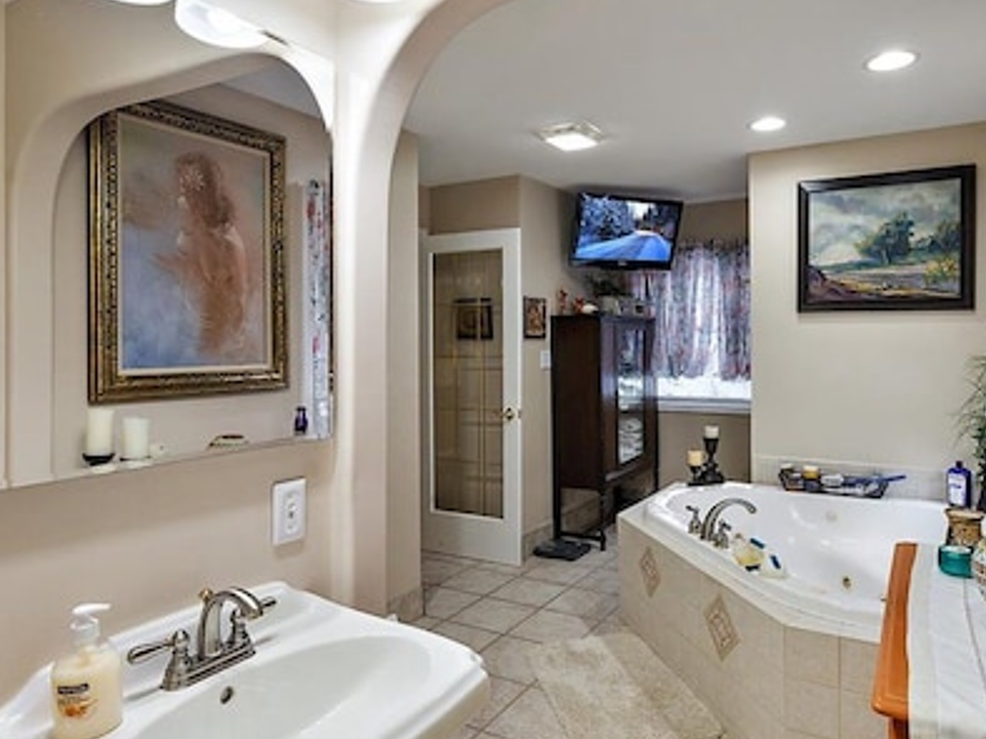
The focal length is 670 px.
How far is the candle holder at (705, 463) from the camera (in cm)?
385.5
